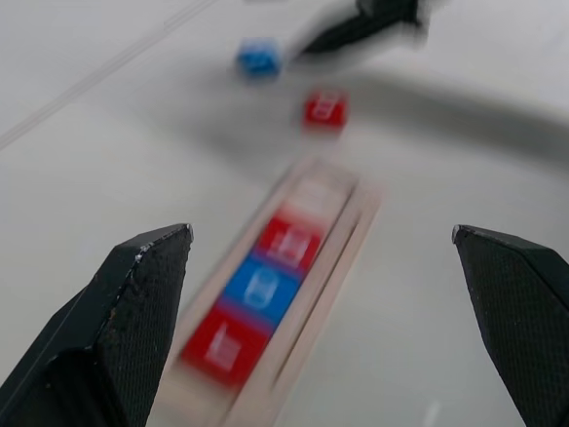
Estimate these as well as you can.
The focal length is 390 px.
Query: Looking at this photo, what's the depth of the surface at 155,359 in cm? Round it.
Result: 8
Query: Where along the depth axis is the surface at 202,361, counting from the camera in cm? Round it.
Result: 17
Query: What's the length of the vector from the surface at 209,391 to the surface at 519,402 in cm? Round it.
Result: 13
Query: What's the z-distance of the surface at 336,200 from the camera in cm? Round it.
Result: 24
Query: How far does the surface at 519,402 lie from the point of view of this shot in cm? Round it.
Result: 7
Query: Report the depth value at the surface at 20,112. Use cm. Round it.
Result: 25
